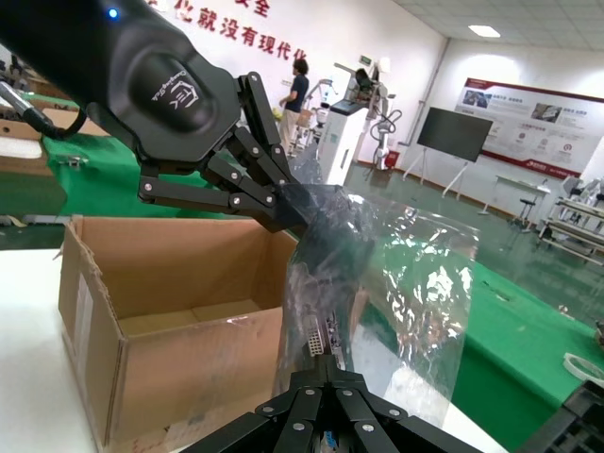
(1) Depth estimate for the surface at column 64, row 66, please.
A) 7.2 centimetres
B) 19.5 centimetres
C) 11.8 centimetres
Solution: B
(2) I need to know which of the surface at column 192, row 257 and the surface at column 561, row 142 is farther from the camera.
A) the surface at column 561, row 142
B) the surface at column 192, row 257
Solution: A
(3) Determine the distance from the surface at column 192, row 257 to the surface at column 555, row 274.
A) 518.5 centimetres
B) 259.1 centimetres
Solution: A
